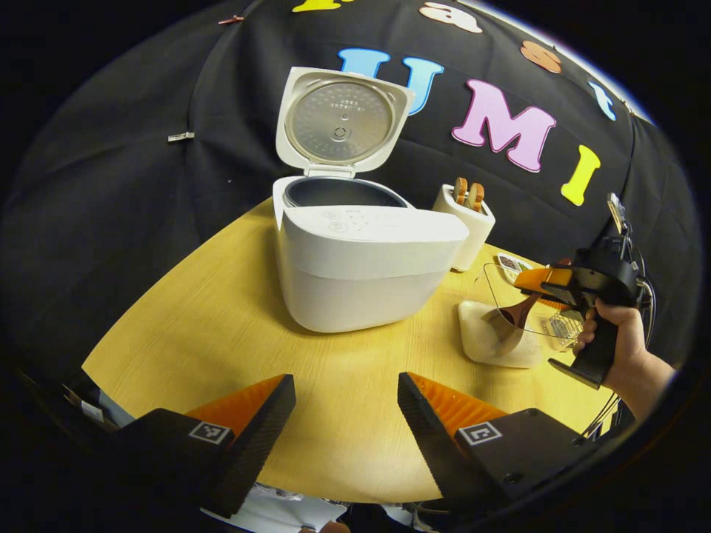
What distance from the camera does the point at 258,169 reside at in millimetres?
703

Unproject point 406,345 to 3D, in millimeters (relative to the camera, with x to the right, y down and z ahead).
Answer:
(84, 143, 355)

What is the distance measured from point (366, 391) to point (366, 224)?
9.44 inches

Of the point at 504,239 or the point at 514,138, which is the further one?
the point at 504,239

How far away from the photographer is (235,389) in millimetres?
231

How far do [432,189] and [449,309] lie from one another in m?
0.47

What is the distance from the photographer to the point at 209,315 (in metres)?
0.31

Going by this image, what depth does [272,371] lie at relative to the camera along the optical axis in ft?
0.88

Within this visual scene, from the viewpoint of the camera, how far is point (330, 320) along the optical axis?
0.29 meters

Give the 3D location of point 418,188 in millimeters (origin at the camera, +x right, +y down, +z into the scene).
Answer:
(207, -288, 714)

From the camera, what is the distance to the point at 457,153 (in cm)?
62.7

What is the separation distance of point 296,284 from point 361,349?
15.5 cm

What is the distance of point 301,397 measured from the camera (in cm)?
24.8

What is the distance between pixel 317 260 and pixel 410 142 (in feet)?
2.05

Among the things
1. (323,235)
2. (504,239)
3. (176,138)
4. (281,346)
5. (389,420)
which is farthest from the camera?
(504,239)

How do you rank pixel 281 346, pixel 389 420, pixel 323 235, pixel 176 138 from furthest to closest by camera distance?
pixel 176 138 > pixel 281 346 > pixel 389 420 > pixel 323 235

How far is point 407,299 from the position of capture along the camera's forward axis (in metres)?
0.32

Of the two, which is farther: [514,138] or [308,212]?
[514,138]

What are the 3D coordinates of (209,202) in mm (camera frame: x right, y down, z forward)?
(-541, -278, 739)

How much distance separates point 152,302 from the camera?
0.932 feet

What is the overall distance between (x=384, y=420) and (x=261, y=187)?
83.2 cm

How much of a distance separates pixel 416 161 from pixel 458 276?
0.42 metres

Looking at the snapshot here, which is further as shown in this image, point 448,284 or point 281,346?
point 448,284
